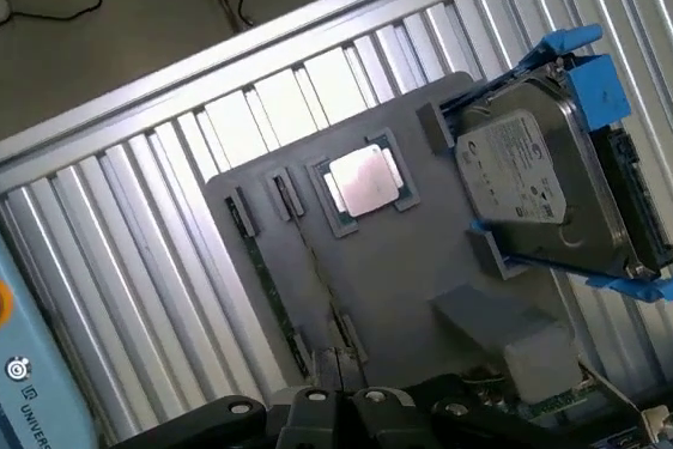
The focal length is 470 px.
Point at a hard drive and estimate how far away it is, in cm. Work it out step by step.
Pixel: (557, 188)
Endpoints: (512, 80), (595, 273)
Span in the image = √((595 − 512)² + (273 − 80)²) = 210 px
Physical span ≈ 10.0 cm
Distance = focal length × physical span ÷ span in the image = 470 × 10.0 ÷ 210 = 22.4 cm
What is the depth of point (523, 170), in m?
0.245
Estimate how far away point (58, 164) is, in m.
0.349
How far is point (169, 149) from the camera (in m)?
0.350
